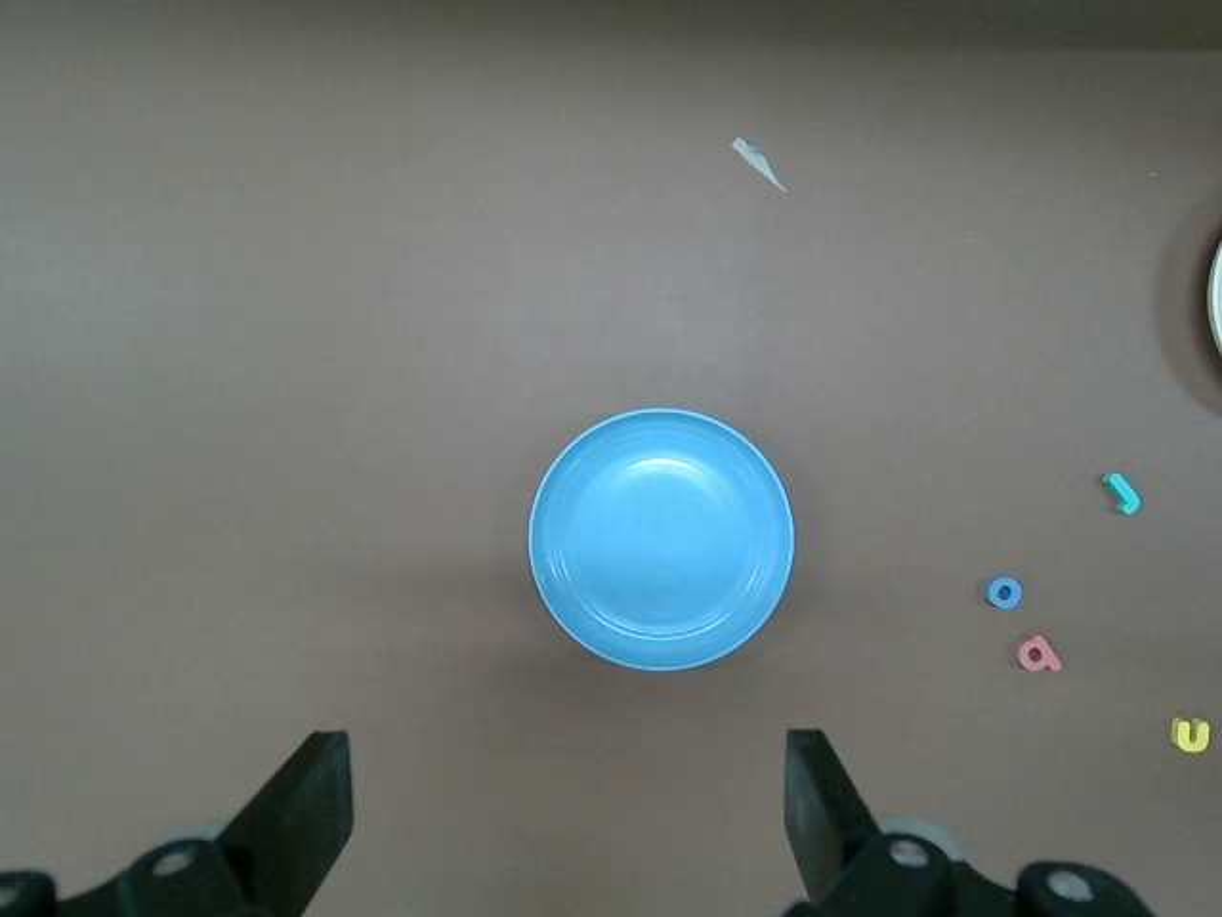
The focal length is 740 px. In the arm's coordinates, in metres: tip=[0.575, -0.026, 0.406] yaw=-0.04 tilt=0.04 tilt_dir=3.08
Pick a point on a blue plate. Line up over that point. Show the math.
Blue plate: pixel (659, 516)
Spot straight below the gripper: (628, 502)
Gap right in the picture ≈ 0.023 m
Gap up in the picture ≈ -0.011 m
Picture right, in the arm's axes = (cos(yaw), sin(yaw)) = (cos(-0.04), sin(-0.04)) = (0.999, -0.040)
Picture up, in the arm's axes = (-sin(yaw), cos(yaw)) = (0.040, 0.999)
Move = gap right × picture right + gap up × picture up = 0.023 × (0.999, -0.040) + (-0.011) × (0.040, 0.999) = (0.023, -0.012) m
New position = tip + move = (0.575, -0.026) + (0.023, -0.012) = (0.598, -0.038) m
Distance to move = √(0.023² + (-0.012)²) = 0.026 m
Already lined up (within 0.02 m)? 0.026 ≥ 0.02, so no
